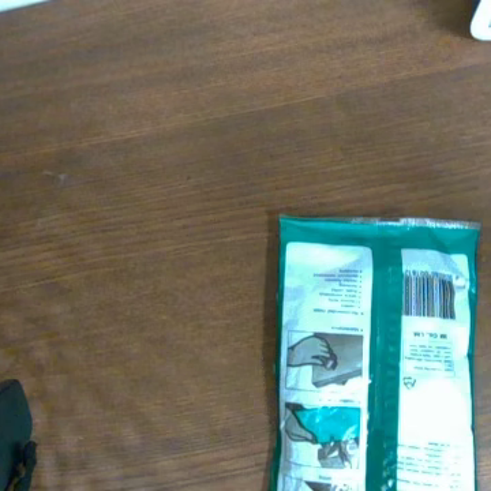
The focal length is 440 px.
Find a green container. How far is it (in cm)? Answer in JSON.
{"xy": [379, 278], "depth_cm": 30.7}
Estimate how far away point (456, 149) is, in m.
0.339
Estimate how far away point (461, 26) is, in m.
0.357
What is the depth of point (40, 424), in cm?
32.6
